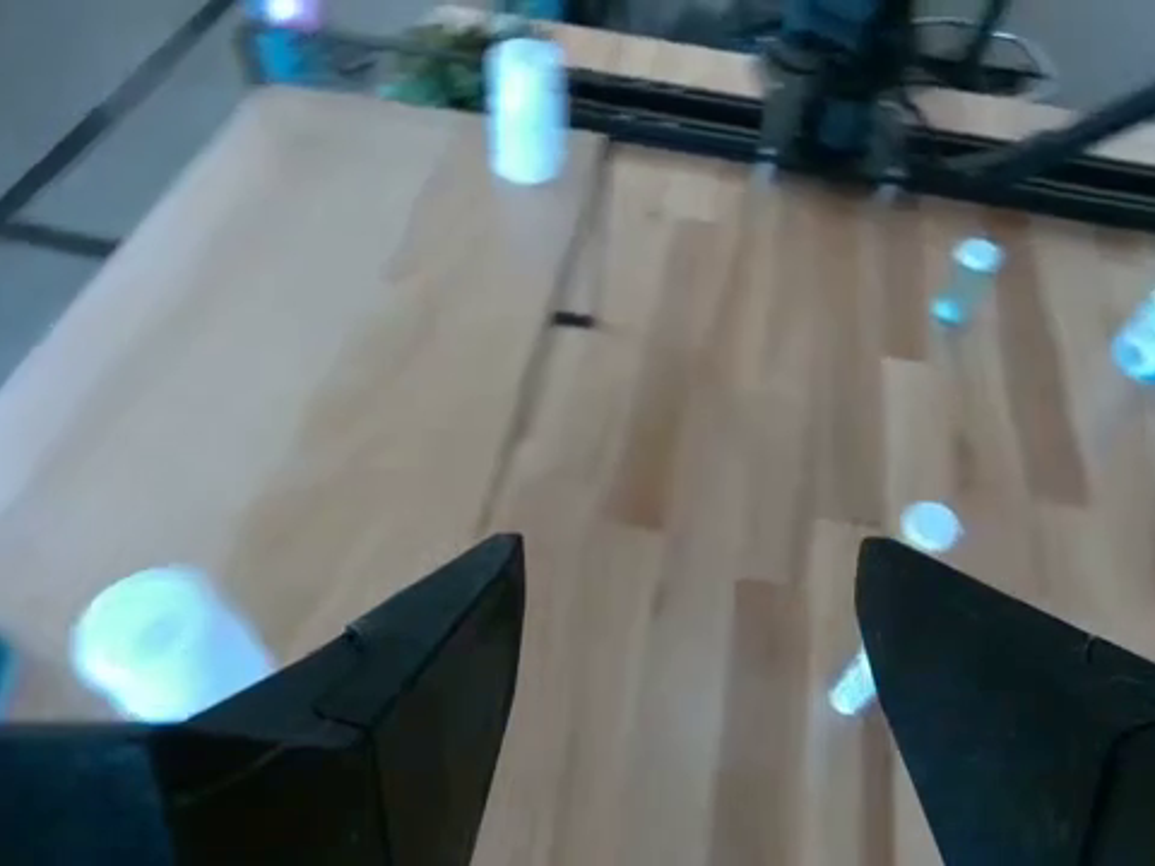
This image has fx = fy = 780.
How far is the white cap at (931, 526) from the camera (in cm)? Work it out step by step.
True span ≈ 3.1 cm
Opposite edges: (901, 526), (961, 526)
Span in pixels = 961 - 901 = 60 px
Depth = focal length * true span / span in pixels = 780 * 3.1 / 60 = 40.3 cm
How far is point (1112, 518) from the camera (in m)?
0.48
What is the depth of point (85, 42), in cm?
221.3
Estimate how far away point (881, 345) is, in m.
0.56
